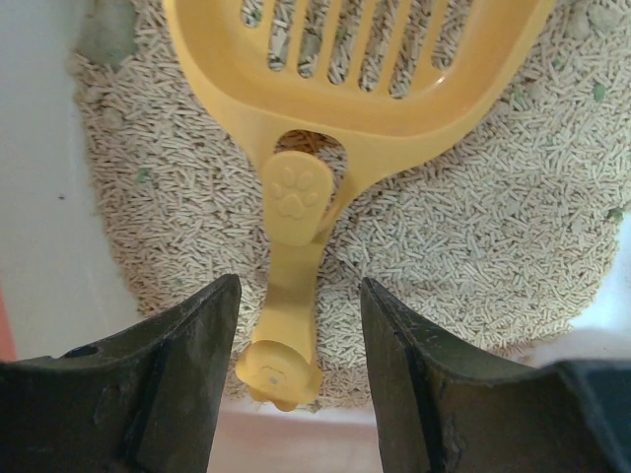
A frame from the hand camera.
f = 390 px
Prompt: Find the depth of point (79, 384).
Response: around 53 mm

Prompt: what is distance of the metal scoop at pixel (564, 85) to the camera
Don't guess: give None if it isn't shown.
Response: None

Prompt: For this image, determine the depth of point (396, 307).
Response: around 119 mm

Prompt: Under 200 mm from the camera, the yellow slotted scoop at pixel (296, 197)? Don't guess: give None if it isn't shown.
Response: yes

